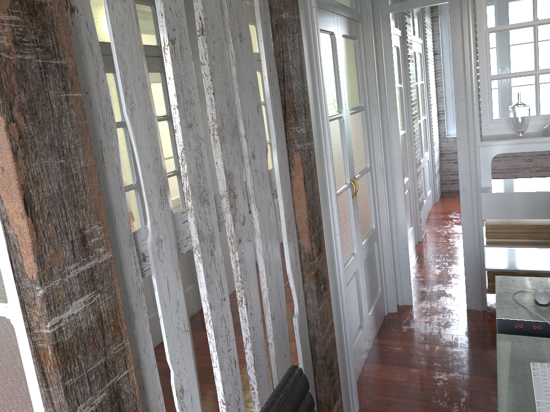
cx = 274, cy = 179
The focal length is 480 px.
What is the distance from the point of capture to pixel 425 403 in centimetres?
250

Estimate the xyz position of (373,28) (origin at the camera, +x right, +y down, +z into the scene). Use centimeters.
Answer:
(66, -101, 318)

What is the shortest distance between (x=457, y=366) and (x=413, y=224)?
2122 millimetres

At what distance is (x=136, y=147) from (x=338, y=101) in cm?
174

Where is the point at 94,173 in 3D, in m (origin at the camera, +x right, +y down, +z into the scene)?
(-0.36, -0.01, 0.96)

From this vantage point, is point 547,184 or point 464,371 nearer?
point 464,371

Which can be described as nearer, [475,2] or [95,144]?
[95,144]

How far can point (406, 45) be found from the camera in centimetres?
463

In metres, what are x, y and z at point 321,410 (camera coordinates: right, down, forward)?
(0.22, 1.06, 2.19)

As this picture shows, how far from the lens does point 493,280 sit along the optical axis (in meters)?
3.34

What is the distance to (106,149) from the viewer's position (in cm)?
104

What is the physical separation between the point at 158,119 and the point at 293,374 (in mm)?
2778

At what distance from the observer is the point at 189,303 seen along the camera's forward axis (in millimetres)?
3847

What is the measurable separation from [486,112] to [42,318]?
10.8 feet

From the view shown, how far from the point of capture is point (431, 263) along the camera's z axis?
4.35 meters

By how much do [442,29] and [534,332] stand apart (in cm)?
575

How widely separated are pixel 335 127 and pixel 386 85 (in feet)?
3.02

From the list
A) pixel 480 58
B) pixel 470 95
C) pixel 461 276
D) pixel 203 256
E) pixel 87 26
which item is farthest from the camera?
pixel 461 276

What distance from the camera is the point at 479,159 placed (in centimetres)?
327

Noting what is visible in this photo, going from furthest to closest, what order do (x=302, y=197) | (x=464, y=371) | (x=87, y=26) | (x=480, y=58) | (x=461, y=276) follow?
(x=461, y=276) > (x=480, y=58) > (x=464, y=371) > (x=302, y=197) > (x=87, y=26)

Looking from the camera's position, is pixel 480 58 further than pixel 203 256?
Yes

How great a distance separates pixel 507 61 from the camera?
332 centimetres

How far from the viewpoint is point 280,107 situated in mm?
1916
